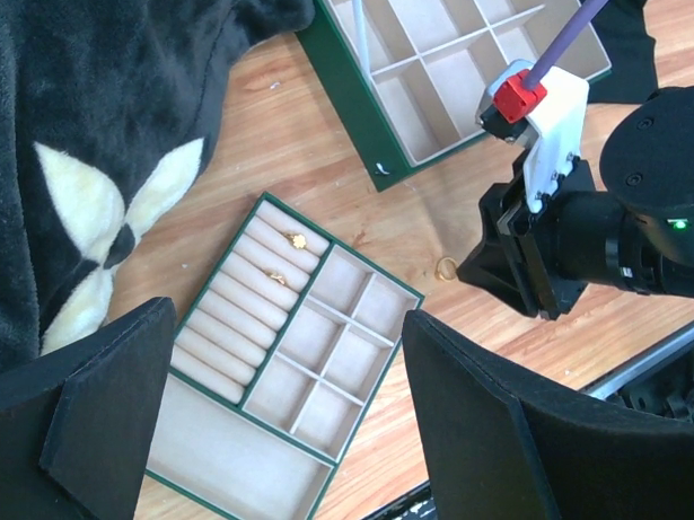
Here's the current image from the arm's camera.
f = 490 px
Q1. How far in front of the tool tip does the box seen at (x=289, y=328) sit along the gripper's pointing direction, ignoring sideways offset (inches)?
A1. 4.7 in

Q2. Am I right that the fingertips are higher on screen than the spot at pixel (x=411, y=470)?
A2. Yes

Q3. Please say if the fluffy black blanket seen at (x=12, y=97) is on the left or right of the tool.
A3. Left

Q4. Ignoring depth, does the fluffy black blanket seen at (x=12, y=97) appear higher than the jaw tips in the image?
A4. Yes

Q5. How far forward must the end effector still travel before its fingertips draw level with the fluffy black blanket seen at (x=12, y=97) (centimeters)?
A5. 8.1 cm

